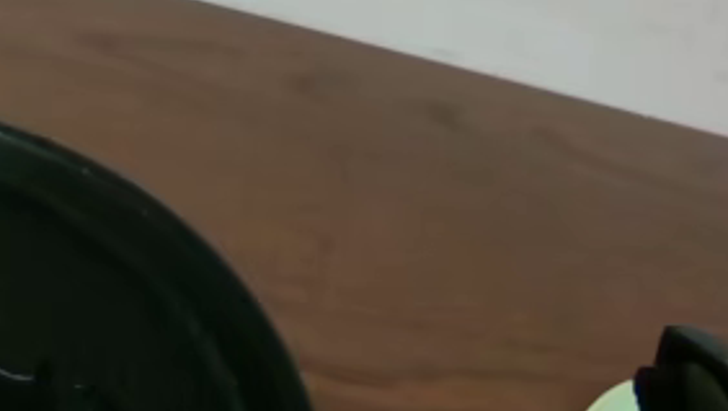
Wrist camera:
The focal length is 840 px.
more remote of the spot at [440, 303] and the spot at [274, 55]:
The spot at [274, 55]
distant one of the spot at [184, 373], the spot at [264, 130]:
The spot at [264, 130]
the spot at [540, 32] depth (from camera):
62.6 cm
